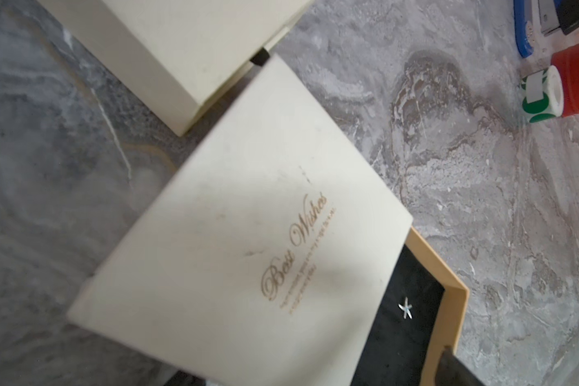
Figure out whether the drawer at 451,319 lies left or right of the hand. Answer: right
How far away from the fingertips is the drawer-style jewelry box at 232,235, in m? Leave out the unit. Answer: 0.053
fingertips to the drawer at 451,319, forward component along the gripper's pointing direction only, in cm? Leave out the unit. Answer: 5.4
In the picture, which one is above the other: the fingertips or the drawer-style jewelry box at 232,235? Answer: the drawer-style jewelry box at 232,235
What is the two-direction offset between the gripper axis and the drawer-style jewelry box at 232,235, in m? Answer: left 0.026, up 0.045
